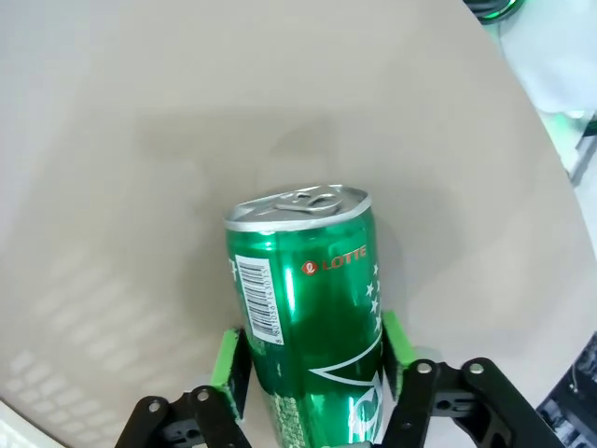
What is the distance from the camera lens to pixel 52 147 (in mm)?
115

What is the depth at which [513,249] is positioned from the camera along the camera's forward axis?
0.178 m

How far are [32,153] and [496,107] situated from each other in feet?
0.749

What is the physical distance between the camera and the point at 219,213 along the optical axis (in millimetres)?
139

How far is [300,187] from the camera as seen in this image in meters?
0.140

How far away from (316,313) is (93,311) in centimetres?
11.1

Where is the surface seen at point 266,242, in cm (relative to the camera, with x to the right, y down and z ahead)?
(-1.0, 0.4, 9.8)

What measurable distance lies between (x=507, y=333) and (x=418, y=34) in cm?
19.8

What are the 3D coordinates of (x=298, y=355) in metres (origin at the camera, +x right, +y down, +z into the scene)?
(0.000, 0.040, 0.103)

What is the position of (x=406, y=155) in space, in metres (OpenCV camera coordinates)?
(0.049, -0.034, 0.148)

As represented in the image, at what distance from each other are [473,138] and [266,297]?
0.130 m

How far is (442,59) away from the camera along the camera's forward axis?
138mm

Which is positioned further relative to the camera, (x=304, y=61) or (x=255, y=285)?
(x=304, y=61)

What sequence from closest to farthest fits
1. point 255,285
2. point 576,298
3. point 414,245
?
point 255,285, point 414,245, point 576,298

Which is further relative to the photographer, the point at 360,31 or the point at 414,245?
the point at 414,245

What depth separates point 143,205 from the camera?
13.1 centimetres

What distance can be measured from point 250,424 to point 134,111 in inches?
6.78

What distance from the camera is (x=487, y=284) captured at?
0.588 ft

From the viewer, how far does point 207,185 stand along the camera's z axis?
0.135 meters

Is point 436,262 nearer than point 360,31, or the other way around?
point 360,31

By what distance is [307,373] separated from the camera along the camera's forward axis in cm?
10.5

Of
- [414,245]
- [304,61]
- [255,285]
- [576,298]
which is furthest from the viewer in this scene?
[576,298]

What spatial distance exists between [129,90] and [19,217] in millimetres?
80
